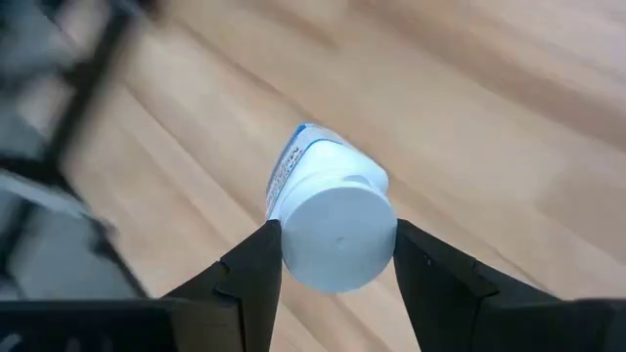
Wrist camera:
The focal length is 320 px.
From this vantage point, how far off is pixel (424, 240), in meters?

0.088 m.

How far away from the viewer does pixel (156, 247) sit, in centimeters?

45.2 cm.

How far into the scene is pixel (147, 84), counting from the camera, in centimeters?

49.5 cm.

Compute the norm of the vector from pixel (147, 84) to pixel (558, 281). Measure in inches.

22.2 in.

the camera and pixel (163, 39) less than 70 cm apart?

Yes.

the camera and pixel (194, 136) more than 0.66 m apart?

No.

